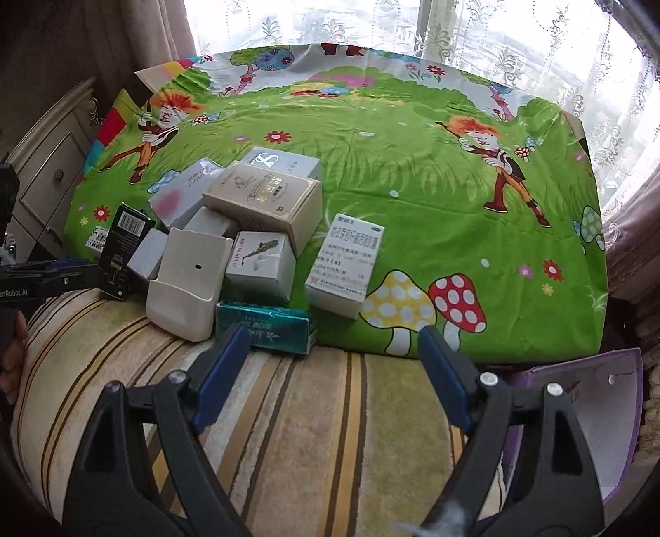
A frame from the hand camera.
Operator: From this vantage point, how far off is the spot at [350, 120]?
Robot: around 35.3 cm
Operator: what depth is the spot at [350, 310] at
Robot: around 17.8 cm
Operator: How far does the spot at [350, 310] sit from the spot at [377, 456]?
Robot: around 10.3 cm
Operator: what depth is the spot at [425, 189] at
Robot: around 27.2 cm
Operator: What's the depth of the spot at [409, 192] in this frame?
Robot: around 26.8 cm
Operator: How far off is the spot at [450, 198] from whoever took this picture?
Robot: around 26.6 cm
